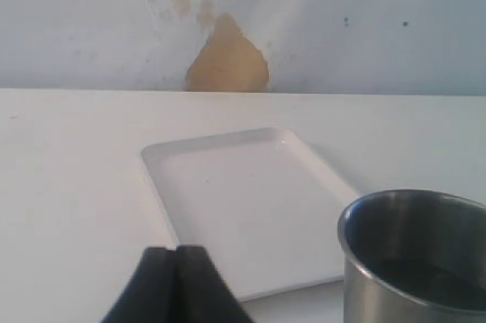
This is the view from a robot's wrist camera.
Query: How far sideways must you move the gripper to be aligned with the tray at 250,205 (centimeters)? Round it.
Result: That's 8 cm to the right.
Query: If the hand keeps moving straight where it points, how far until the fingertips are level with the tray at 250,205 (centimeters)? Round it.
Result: 35 cm along the approach axis.
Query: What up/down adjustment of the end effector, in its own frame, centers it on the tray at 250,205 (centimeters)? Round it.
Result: Shift 17 cm down.
